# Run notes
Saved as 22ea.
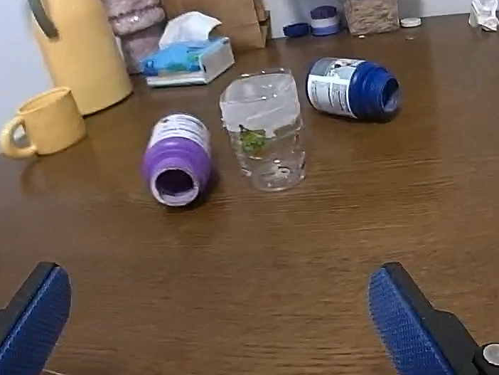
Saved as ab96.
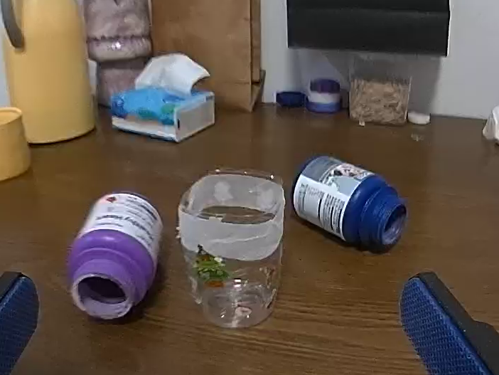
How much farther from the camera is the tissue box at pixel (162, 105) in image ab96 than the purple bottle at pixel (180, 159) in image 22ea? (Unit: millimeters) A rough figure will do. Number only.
247
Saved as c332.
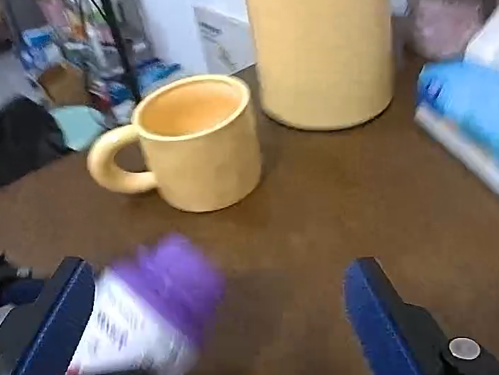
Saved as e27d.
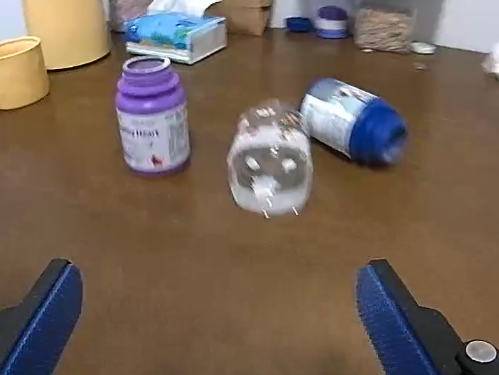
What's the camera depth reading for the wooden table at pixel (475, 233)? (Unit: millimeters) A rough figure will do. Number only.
307
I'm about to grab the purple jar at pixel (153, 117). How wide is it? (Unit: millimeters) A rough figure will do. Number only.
63
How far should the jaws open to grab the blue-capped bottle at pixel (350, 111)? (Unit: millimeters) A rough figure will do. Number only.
62
